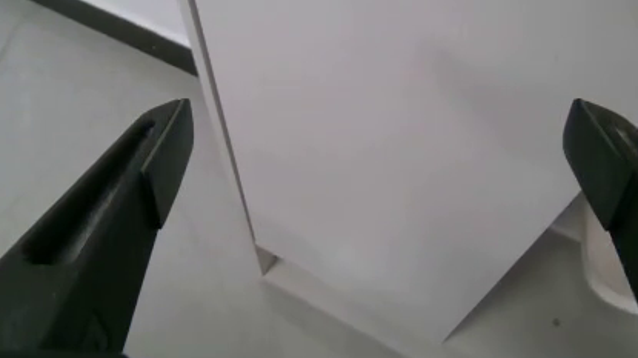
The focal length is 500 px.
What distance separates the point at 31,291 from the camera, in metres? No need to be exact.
The point at 31,291 sits about 0.08 metres away.

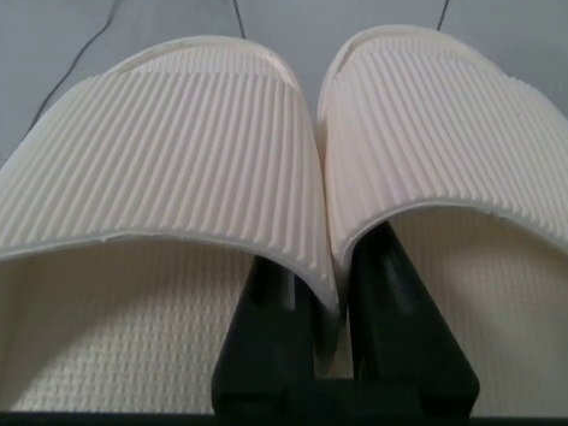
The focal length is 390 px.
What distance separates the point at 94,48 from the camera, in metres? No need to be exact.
The point at 94,48 sits about 1.01 metres away.

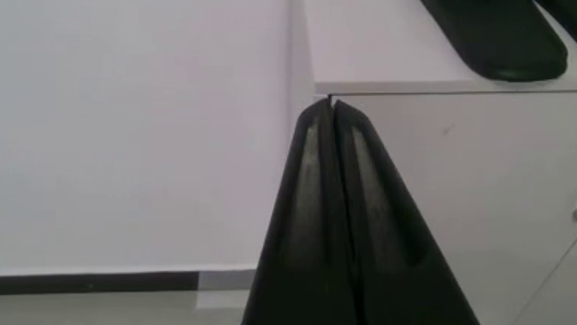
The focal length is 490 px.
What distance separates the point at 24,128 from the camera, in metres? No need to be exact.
The point at 24,128 sits about 0.74 metres away.

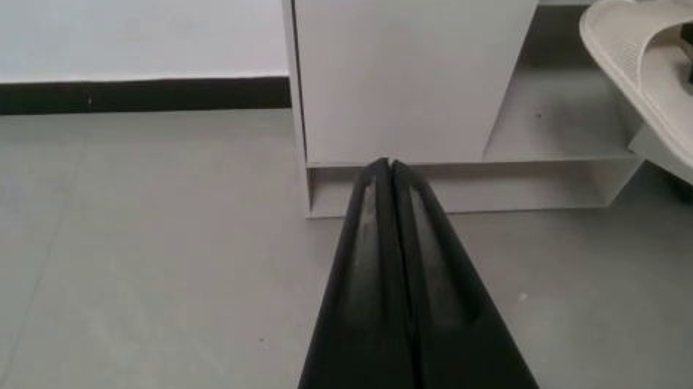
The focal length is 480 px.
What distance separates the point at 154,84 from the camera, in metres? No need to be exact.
The point at 154,84 sits about 0.92 metres away.

